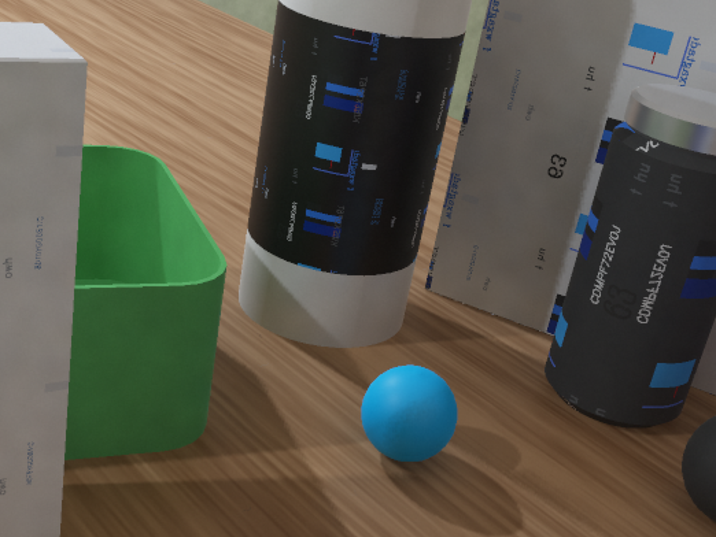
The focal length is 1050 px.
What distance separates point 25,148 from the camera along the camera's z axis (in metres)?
0.28

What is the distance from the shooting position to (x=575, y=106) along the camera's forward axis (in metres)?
0.52

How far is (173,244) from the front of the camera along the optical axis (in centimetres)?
47.4

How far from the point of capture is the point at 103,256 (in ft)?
1.72

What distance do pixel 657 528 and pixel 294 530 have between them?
5.94 inches

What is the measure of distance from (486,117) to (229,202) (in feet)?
0.63

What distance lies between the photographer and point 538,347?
1.812 ft

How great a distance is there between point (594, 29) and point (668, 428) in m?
0.19

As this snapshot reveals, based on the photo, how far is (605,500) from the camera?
1.428 ft

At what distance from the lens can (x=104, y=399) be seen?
39.1cm

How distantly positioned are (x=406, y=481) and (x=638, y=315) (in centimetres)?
12.9

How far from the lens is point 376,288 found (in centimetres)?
50.7

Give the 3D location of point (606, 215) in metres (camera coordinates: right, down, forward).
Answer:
(0.110, -0.023, 0.464)

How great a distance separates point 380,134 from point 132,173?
0.13 meters

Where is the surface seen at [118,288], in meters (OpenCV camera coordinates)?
(-0.086, 0.007, 0.373)

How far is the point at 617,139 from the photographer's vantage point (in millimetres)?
458

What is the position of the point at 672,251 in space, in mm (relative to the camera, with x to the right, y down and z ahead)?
(134, -7, 448)
